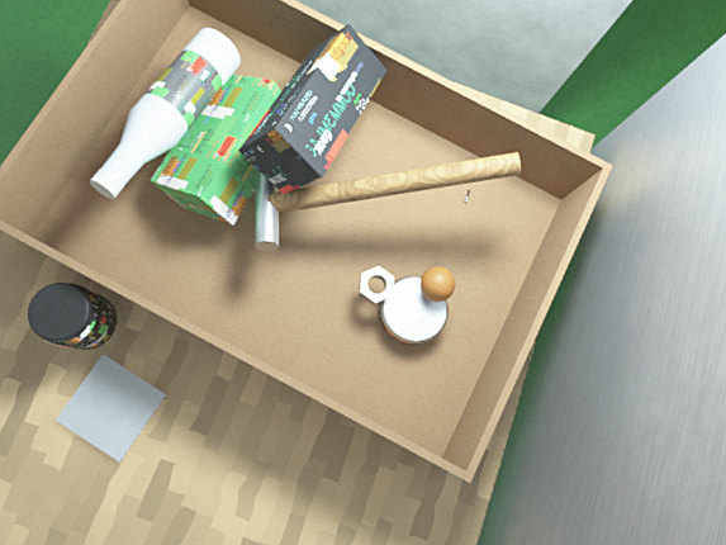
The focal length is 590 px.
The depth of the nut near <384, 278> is 708 mm.
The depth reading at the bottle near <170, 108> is 646 mm.
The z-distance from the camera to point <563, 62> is 1128 mm.
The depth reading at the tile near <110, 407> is 698 mm.
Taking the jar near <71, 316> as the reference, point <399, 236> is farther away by 151 mm.
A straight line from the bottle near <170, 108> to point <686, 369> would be 565 mm long.
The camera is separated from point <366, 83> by 687 mm.
